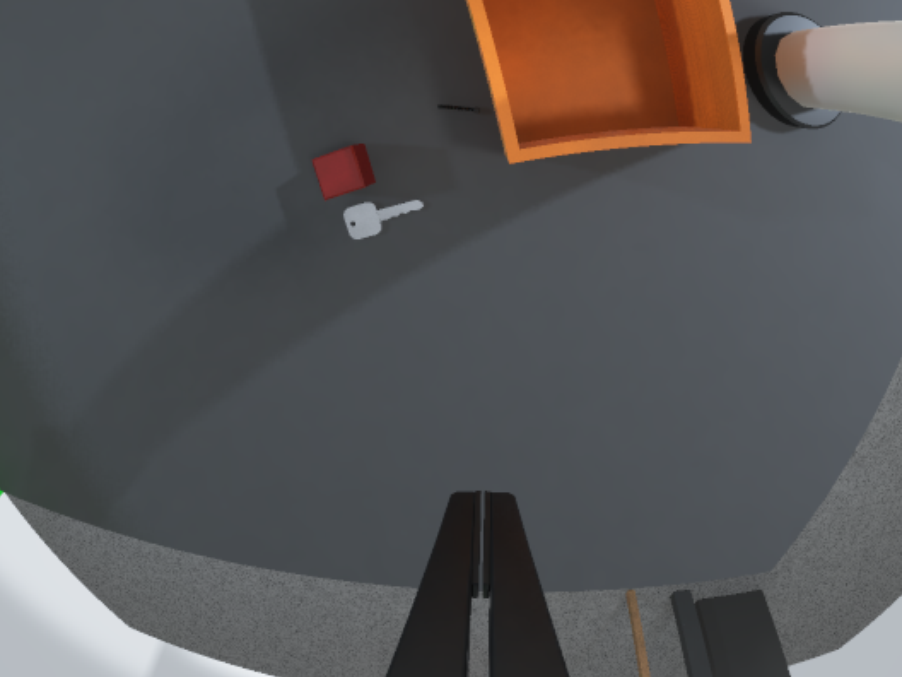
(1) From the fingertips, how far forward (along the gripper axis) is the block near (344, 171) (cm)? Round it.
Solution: 21 centimeters more.
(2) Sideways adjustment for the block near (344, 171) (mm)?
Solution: From here, 89 millimeters to the left.
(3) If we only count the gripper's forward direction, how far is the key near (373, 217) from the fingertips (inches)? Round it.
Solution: Approx. 9 inches.
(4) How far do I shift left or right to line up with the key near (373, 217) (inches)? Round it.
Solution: Something like 3 inches to the left.
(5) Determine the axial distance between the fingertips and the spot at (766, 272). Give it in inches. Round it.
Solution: Approx. 9 inches.
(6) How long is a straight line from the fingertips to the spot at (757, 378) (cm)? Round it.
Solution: Something like 36 centimeters.
